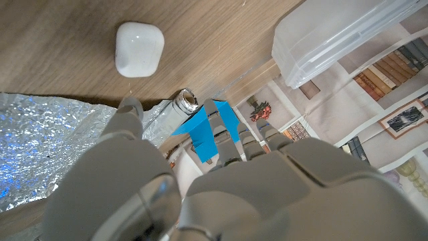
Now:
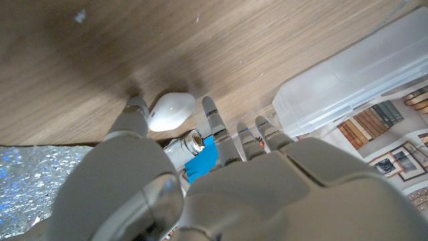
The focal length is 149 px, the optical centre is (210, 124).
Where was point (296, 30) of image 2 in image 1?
out of view
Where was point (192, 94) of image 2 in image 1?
[160, 28]
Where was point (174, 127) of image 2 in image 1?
[148, 72]
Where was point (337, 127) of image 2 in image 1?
[353, 79]
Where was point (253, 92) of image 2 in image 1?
[242, 34]
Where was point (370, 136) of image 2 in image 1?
[393, 84]
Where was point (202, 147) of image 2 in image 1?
[195, 106]
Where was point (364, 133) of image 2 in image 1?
[386, 81]
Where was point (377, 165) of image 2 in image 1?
[401, 115]
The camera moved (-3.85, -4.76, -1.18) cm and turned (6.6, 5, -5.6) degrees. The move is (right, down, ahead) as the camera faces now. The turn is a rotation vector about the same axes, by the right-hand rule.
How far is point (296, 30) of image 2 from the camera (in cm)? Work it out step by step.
Match in image 1: out of view, so can't triangulate
Estimated depth ≈ 16.1 cm
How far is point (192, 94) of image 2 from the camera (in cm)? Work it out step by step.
Match in image 1: (160, 28)
Lens distortion: small, but non-square pixels can throw off triangulation
Estimated depth ≈ 18.1 cm
